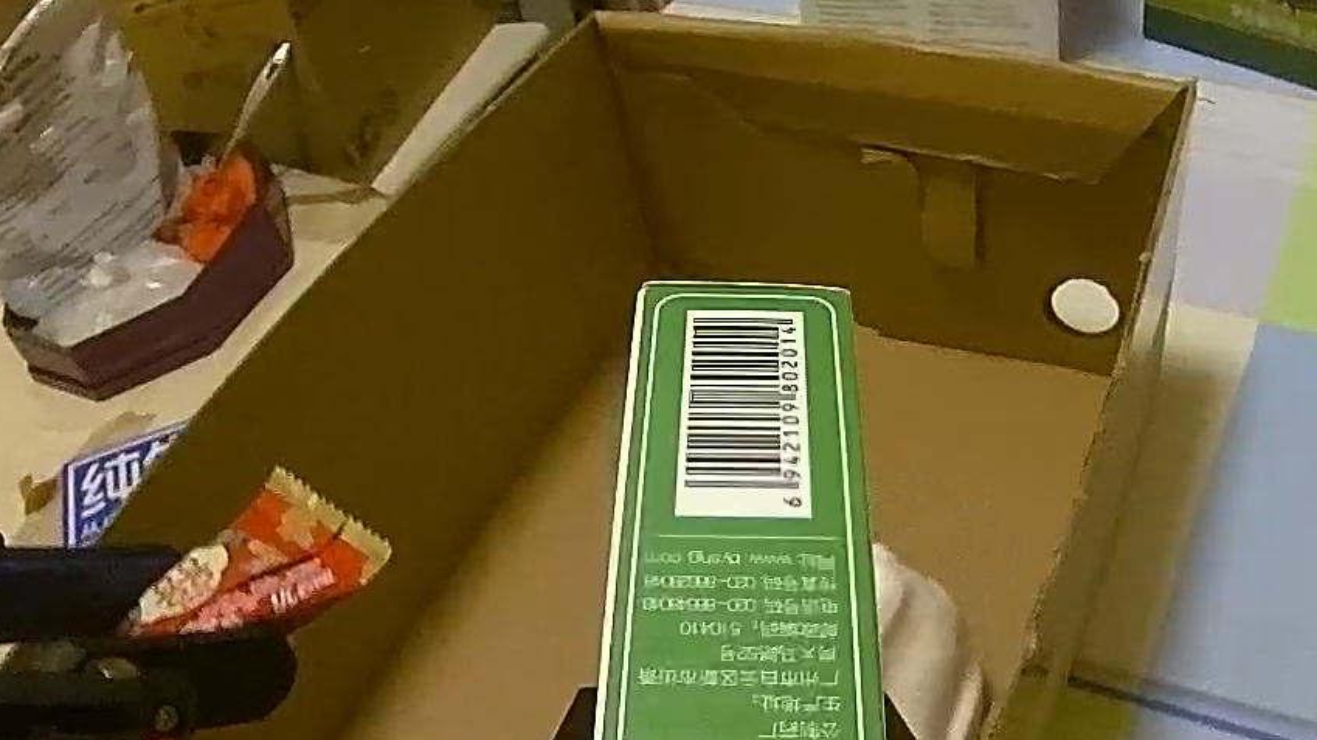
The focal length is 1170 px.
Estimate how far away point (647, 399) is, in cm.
13.0
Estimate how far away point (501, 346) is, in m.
0.399
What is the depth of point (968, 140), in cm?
36.0
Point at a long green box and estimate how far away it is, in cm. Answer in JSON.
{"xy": [743, 610], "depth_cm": 11.3}
